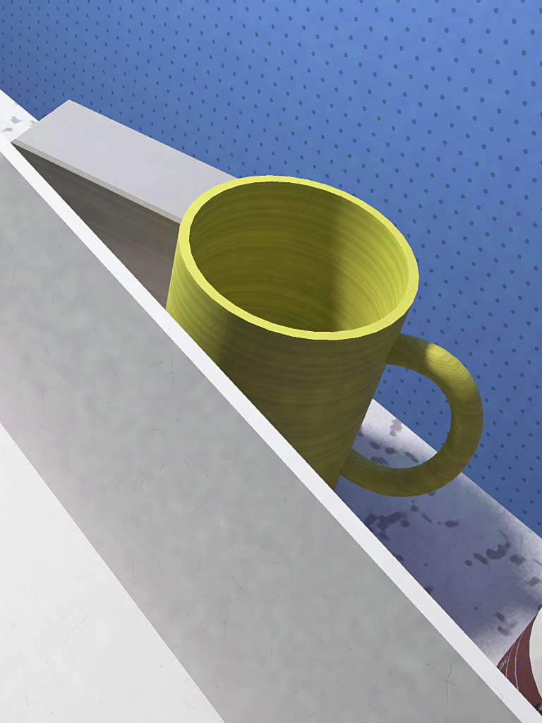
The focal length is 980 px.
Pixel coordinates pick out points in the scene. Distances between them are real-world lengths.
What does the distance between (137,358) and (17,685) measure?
0.111 meters

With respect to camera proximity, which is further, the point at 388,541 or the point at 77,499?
the point at 388,541

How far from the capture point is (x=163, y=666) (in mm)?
301

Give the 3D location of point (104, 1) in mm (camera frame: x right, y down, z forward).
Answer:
(-103, -223, 609)

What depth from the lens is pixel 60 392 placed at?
29.8cm

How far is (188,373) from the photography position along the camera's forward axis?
23.3 cm

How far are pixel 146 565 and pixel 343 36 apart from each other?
0.307m

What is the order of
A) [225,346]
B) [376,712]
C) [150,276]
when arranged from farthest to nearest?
[150,276] → [225,346] → [376,712]

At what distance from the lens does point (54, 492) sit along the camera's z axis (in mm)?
334

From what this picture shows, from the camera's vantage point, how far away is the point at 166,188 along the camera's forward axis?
14.56 inches

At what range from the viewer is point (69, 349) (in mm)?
281

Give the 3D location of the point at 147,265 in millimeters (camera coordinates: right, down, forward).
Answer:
(-47, -37, 380)

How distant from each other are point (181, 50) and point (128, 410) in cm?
37.1

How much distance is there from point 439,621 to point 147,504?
0.357 feet

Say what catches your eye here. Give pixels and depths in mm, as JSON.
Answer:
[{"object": "mug", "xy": [314, 286], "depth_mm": 345}]

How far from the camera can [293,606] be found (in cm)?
23.5

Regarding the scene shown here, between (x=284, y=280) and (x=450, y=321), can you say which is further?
(x=450, y=321)

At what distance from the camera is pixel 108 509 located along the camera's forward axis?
11.92 inches
